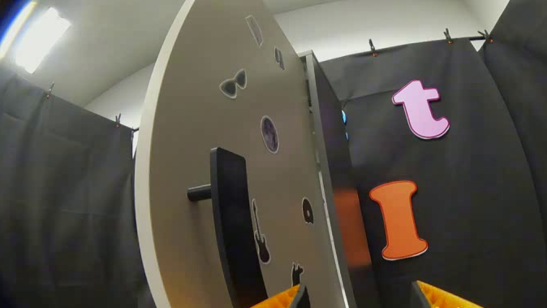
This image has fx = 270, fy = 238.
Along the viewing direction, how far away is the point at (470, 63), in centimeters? 72.3
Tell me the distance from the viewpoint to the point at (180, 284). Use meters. 0.105
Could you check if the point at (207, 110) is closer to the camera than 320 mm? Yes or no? yes
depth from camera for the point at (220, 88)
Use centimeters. 19.8
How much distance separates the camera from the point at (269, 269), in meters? 0.185
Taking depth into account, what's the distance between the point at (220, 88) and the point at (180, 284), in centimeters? 15.5
